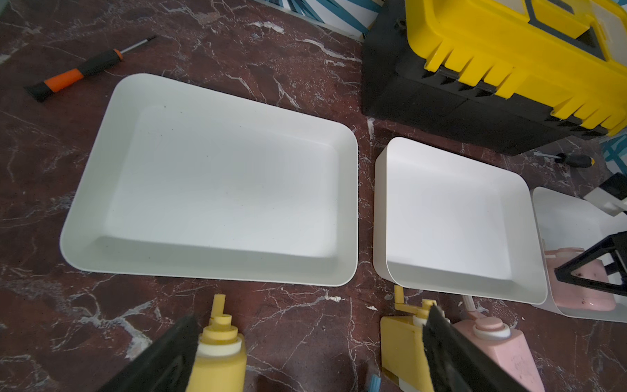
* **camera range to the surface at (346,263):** 27.2 centimeters
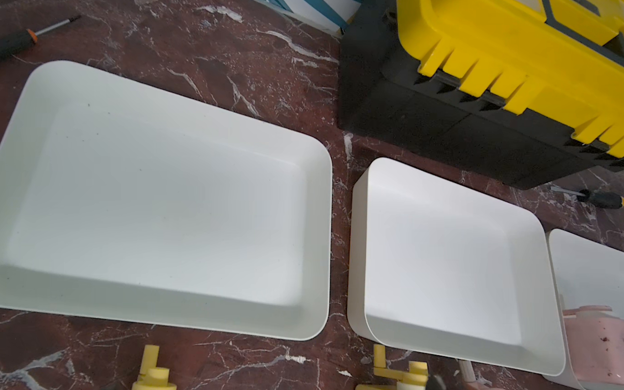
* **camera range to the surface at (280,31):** 41.9 centimeters
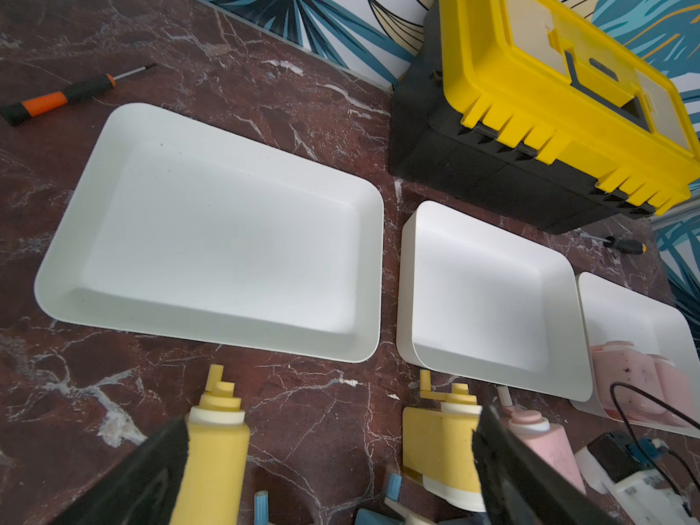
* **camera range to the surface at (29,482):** 18.5 centimeters
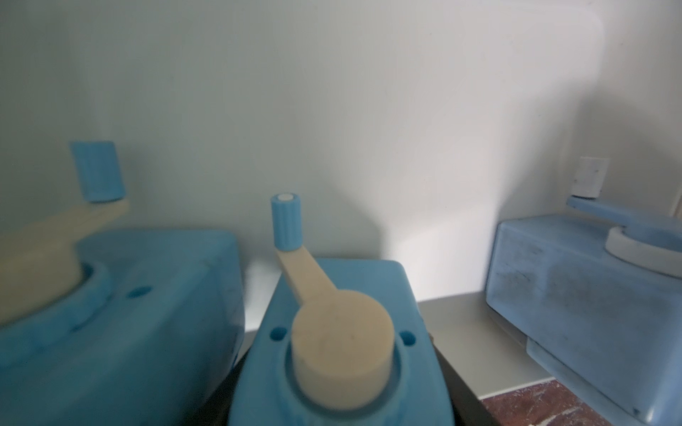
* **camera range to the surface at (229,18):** 8.9 centimeters
